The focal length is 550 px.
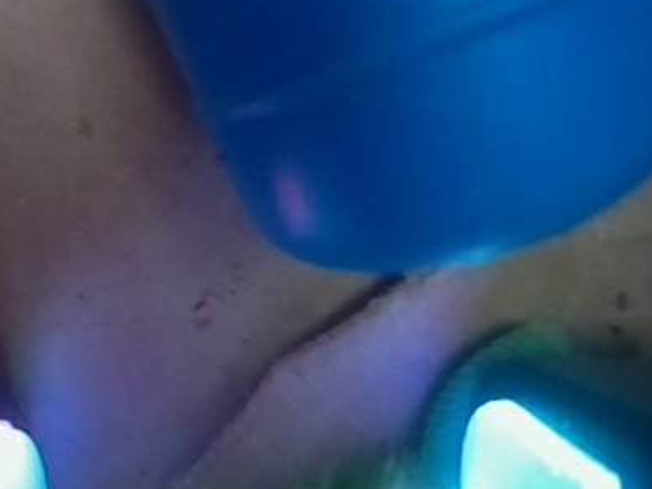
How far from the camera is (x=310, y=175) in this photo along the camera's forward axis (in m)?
0.035

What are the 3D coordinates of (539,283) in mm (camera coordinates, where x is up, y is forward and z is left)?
(-5, 69, -25)

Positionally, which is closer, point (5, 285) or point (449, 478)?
point (5, 285)

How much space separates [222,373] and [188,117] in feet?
0.097

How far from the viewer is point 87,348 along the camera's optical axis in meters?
0.058

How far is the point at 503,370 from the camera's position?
7.0 centimetres

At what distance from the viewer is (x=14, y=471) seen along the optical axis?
0.057 metres

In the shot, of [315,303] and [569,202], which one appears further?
[315,303]

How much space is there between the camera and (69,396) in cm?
5.8

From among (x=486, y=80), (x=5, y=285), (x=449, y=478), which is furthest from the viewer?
(x=449, y=478)

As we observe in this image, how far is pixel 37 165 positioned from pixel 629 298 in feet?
0.233

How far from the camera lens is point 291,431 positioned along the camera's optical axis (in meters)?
0.067

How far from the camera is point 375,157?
0.106 feet

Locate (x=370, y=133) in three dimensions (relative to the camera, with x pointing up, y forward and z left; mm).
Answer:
(6, 32, -3)

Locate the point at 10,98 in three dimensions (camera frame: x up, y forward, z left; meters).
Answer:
(0.014, 0.048, 0.030)

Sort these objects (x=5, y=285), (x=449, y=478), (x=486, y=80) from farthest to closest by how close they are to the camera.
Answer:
(x=449, y=478), (x=5, y=285), (x=486, y=80)

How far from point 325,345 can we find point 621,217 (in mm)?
37

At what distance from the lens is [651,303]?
2.90 inches

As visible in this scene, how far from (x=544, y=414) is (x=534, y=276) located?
1.6cm

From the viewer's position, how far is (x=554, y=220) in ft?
0.112

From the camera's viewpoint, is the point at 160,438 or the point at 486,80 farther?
the point at 160,438

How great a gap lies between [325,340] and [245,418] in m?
0.013
